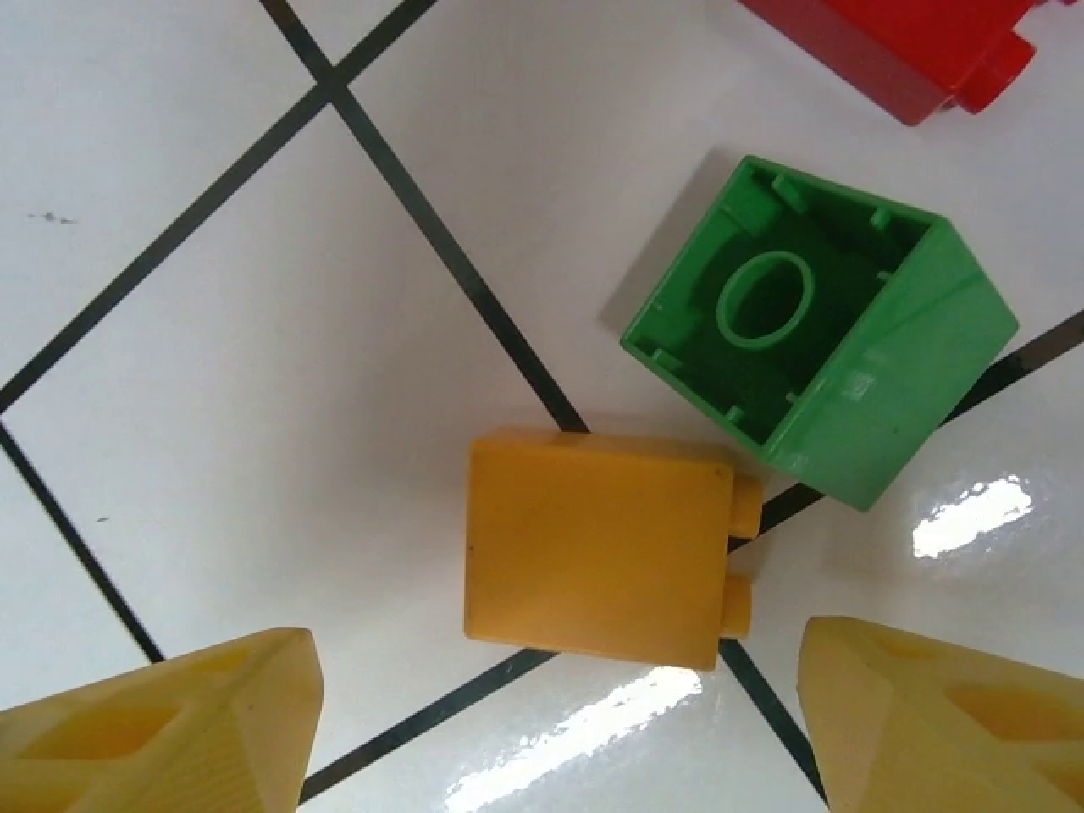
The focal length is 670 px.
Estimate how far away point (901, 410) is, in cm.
8.4
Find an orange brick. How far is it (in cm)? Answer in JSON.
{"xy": [591, 553], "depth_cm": 9.8}
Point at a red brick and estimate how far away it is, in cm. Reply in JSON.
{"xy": [890, 51], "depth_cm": 8.3}
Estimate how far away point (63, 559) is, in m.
0.14
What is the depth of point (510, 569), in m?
0.10
